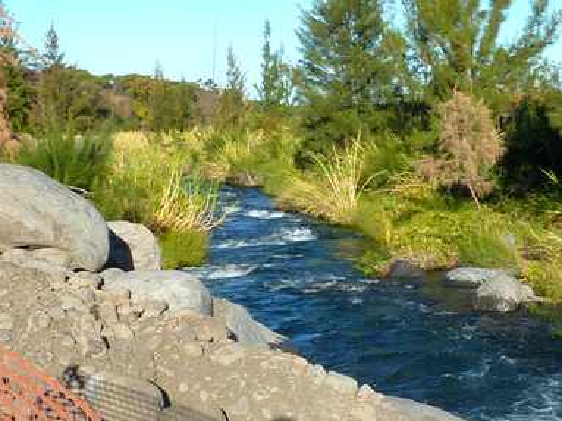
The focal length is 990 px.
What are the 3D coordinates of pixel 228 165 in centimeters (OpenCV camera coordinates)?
(-115, -101, 2225)

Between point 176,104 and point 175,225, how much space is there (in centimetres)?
2107

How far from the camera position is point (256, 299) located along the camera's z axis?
929 cm

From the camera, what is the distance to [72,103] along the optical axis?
29.6m

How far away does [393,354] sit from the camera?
7.41 m

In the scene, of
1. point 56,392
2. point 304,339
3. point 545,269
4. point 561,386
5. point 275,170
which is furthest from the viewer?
point 275,170

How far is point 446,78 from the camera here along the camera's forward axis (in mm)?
15334

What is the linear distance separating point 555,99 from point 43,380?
8191 mm

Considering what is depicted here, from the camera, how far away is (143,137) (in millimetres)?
26547

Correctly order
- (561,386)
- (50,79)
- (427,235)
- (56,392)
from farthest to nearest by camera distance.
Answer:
(50,79), (427,235), (561,386), (56,392)

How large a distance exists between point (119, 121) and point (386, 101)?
1759cm

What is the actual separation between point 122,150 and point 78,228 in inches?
402

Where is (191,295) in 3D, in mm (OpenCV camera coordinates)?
(-561, 541, 6376)

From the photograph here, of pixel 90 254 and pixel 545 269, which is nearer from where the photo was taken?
pixel 90 254

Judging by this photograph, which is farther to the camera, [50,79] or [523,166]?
[50,79]

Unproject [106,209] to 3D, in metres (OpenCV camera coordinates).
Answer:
(-1.71, -0.01, 9.98)

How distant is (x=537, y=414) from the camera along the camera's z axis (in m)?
5.92

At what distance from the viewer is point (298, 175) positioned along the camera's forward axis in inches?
706

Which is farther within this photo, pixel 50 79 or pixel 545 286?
pixel 50 79

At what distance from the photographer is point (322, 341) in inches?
308

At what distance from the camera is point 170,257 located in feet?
34.3

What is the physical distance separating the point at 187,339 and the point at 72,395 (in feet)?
3.68

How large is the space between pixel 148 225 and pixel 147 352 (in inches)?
207
